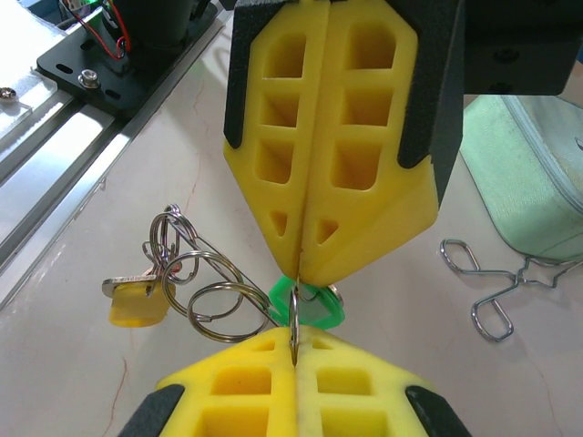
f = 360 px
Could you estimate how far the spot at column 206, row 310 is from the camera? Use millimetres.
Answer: 218 millimetres
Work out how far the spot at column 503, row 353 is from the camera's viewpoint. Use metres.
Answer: 0.320 metres
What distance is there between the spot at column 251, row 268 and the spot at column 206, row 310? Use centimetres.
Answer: 4.4 centimetres
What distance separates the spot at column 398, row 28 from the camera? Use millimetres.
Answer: 70 millimetres
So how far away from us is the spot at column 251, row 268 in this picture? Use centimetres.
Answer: 24.8 centimetres
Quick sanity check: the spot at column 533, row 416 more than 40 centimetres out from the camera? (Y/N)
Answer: N
